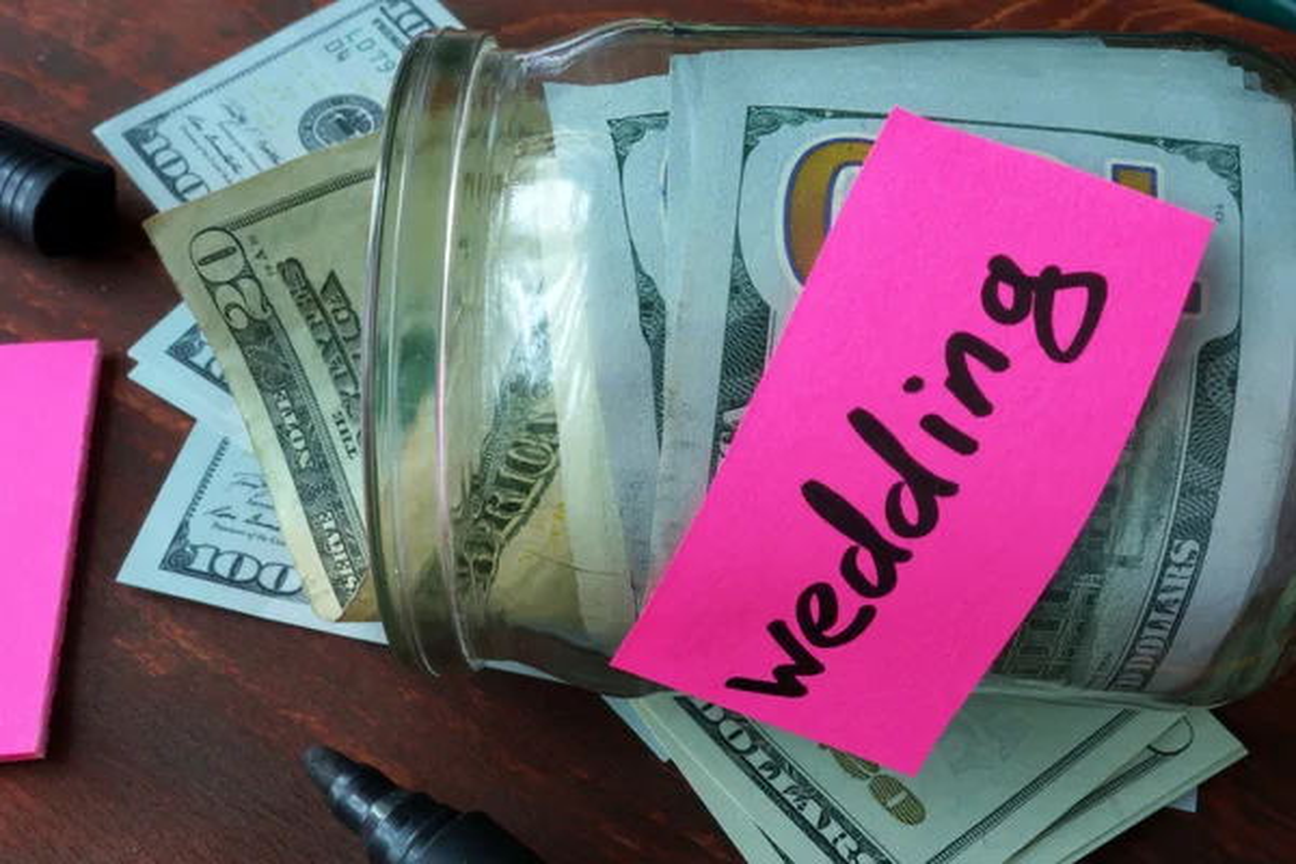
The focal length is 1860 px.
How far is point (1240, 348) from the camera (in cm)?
23.0
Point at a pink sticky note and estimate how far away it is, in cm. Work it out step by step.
Position in the image: (919, 441)
Opposite edges: (757, 713), (1081, 176)
Apparent span = √((1081 − 757)² + (713 − 176)²) = 627 px
Actual span ≈ 7.6 cm
Distance = focal length × actual span ÷ apparent span = 1860 × 7.6 ÷ 627 = 22.5 cm
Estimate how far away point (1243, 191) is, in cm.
23.3
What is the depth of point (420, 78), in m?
0.253
